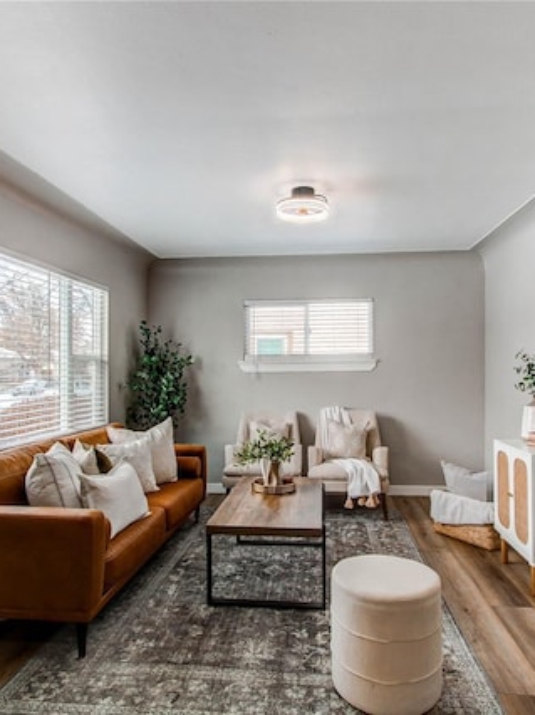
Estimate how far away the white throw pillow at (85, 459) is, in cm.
307.4
